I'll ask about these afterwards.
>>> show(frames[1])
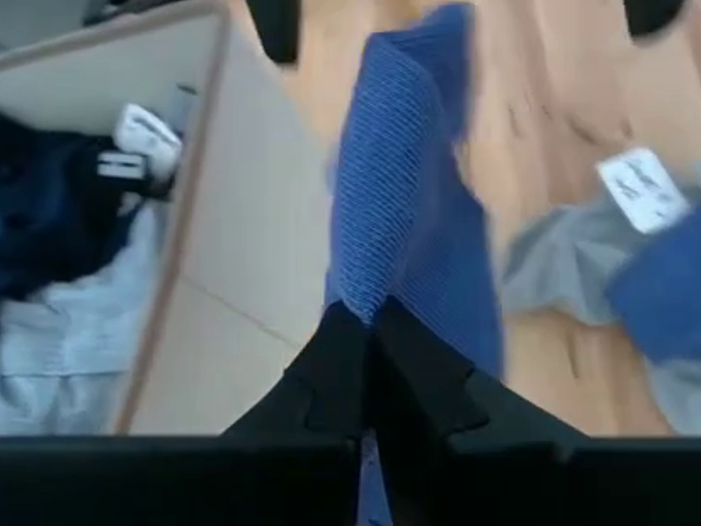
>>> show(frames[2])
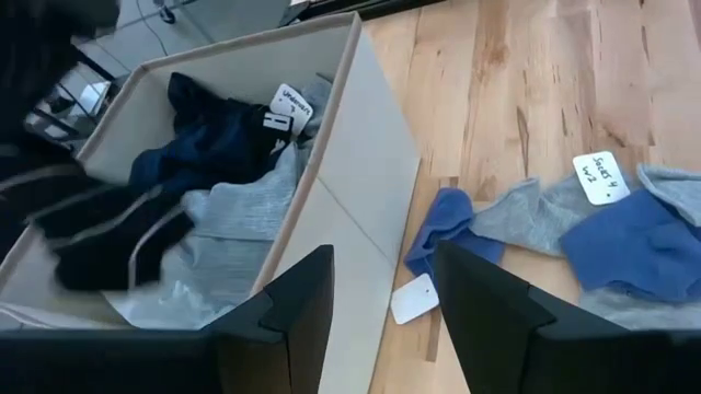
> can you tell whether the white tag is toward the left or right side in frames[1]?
right
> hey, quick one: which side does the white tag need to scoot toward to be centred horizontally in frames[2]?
left
